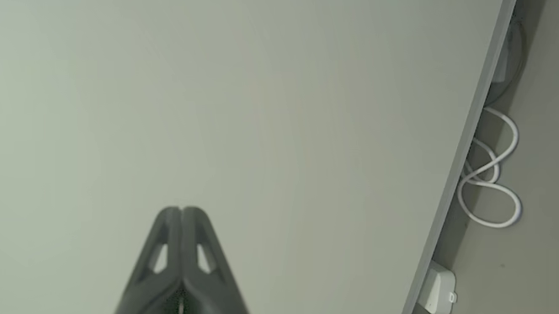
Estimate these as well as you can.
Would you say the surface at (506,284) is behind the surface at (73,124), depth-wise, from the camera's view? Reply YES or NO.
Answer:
YES
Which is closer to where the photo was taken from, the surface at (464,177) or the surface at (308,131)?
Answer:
the surface at (308,131)
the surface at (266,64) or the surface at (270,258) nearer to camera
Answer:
the surface at (266,64)
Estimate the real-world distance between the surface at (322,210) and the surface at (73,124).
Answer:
about 18.6 in
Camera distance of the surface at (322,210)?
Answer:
about 31.3 in
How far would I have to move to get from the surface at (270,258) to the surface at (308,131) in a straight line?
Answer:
about 10.4 in
